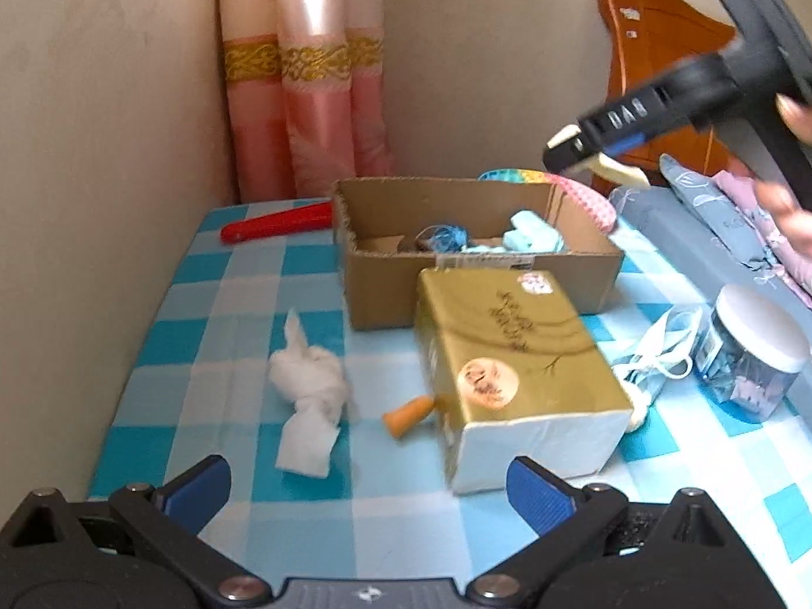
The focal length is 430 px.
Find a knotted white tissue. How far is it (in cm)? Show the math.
Location: (309, 397)
Opposite edges: (281, 396), (347, 390)
Size in pixels = sqrt((347 - 281)^2 + (396 - 390)^2) = 66 px
Physical size ≈ 4.0 cm
Depth = focal length * physical size / size in pixels = 430 * 4.0 / 66 = 26.1 cm
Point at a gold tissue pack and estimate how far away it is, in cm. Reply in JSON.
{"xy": [513, 363], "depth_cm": 21.0}
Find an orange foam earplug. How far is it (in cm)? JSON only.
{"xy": [407, 418], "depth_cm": 24.5}
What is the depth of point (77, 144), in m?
0.204
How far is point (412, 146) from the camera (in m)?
1.099
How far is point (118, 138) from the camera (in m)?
0.259
